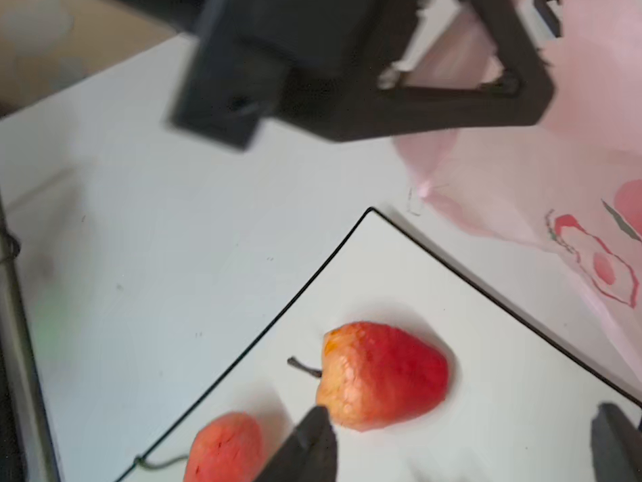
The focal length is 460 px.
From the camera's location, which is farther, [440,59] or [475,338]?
[475,338]

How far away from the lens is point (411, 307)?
308 mm

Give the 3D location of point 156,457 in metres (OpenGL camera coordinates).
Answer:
(-0.083, -0.110, -0.315)

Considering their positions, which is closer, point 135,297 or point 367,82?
point 367,82

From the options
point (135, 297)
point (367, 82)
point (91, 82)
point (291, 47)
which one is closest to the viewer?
point (291, 47)

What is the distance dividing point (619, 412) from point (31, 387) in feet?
1.27

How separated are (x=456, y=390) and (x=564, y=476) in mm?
73

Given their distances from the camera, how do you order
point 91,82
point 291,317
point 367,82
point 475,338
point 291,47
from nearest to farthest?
1. point 291,47
2. point 367,82
3. point 475,338
4. point 291,317
5. point 91,82

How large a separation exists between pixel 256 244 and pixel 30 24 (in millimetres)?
365

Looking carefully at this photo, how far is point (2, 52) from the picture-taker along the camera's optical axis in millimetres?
566

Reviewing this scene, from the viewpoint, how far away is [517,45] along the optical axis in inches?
4.76

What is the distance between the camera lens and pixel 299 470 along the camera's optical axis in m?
0.08

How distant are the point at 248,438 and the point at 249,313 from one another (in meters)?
0.10

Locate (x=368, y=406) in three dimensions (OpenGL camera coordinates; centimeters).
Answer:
(2.8, -8.0, -25.6)

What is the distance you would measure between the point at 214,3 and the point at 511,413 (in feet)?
0.86

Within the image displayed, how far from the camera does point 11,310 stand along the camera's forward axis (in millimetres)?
420

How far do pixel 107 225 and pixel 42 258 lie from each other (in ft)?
0.15

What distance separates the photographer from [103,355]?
380 millimetres

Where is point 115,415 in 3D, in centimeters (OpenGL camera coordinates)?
(-11.8, -9.8, -35.6)

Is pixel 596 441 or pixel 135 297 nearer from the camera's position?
pixel 596 441

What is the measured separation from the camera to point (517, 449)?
25.4 centimetres

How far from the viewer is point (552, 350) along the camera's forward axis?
0.858ft

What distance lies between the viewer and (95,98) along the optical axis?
1.711 ft
